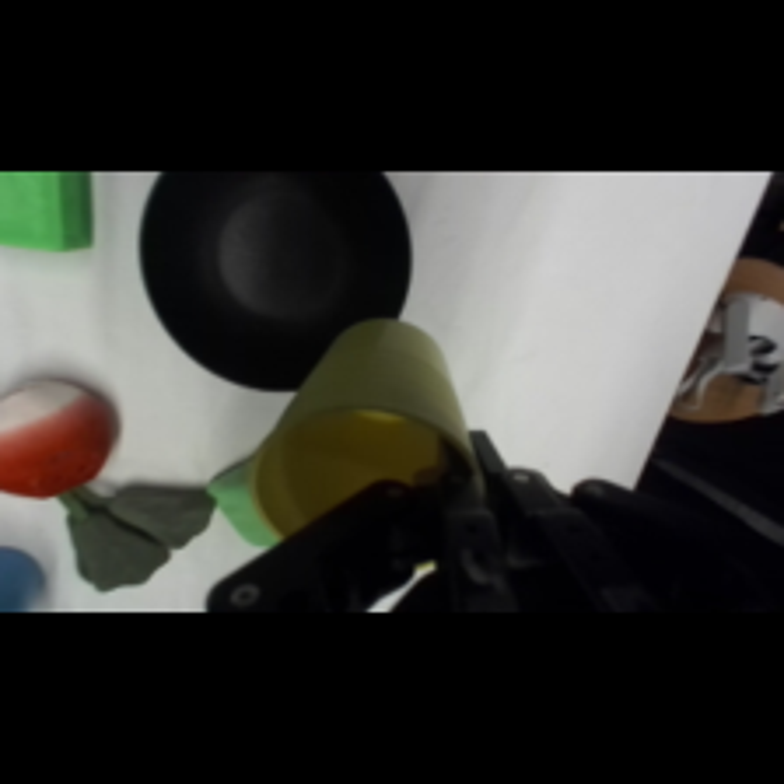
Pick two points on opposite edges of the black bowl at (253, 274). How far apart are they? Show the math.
True size ≈ 17.1 cm
Opposite edges: (148, 281), (407, 281)
Size in pixels = 407 - 148 = 259 px
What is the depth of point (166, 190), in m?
0.254
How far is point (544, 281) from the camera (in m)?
0.402
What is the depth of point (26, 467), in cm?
27.6
